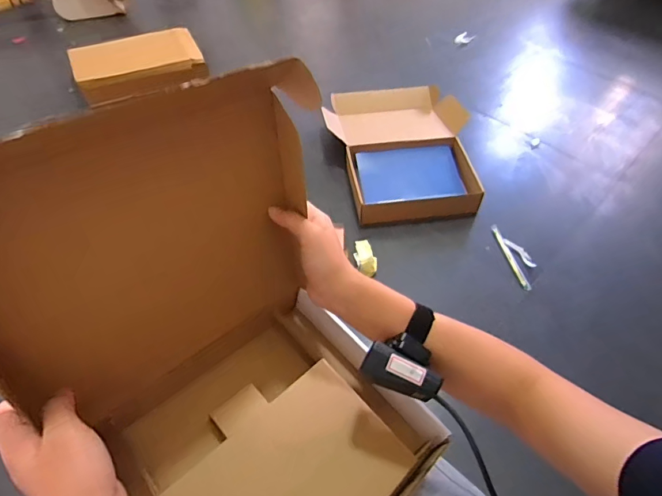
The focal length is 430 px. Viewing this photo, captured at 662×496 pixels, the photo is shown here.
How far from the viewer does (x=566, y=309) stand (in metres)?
1.058

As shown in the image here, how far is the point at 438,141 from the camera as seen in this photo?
134.5 cm

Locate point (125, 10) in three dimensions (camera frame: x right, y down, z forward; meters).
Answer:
(-0.955, -1.114, 2.062)

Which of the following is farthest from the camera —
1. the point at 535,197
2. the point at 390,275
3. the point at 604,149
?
the point at 604,149

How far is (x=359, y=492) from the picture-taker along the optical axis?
0.403 metres

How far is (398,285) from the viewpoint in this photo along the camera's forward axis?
3.725ft

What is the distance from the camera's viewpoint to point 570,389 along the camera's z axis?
36.0cm

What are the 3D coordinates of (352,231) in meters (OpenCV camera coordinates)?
(0.062, -0.045, 1.168)

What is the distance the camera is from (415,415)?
45.9 cm

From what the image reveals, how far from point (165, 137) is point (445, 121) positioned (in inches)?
49.73

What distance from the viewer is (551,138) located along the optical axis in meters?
1.436

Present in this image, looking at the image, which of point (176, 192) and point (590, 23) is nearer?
point (176, 192)

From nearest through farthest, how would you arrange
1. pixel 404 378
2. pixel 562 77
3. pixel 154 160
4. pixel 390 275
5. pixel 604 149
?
pixel 404 378, pixel 154 160, pixel 390 275, pixel 604 149, pixel 562 77

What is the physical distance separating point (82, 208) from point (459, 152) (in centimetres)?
114.3

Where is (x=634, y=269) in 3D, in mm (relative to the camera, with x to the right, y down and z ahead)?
(772, 53, 1042)

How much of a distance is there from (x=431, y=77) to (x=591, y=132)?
0.777 m

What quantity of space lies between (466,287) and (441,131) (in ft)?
1.820

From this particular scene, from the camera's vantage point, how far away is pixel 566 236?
115.8 cm

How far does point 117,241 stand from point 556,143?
144.4 cm

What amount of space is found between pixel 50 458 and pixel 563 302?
110.0cm

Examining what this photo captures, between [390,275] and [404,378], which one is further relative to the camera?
[390,275]

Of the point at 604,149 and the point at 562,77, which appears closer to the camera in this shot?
the point at 604,149

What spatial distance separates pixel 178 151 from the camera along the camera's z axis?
42.1 centimetres
